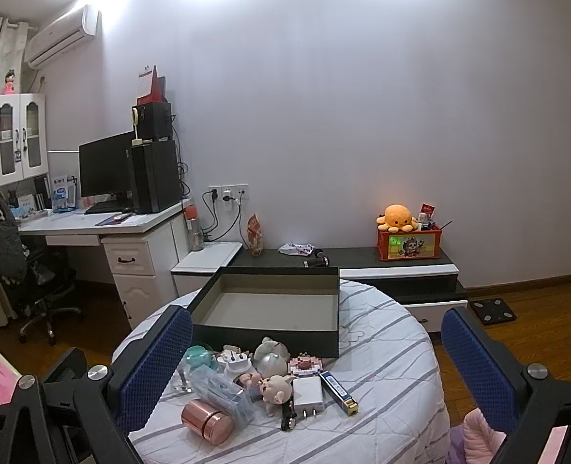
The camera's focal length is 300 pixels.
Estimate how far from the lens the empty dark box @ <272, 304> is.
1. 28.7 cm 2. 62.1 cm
2.
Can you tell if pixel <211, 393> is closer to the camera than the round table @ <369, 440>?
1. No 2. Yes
1.
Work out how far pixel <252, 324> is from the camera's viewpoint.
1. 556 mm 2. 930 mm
1.
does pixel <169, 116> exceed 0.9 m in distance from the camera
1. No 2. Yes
2.
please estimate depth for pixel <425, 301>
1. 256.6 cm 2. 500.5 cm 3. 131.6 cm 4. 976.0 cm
3.
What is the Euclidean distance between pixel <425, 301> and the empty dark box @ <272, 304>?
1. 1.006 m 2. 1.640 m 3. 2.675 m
1.
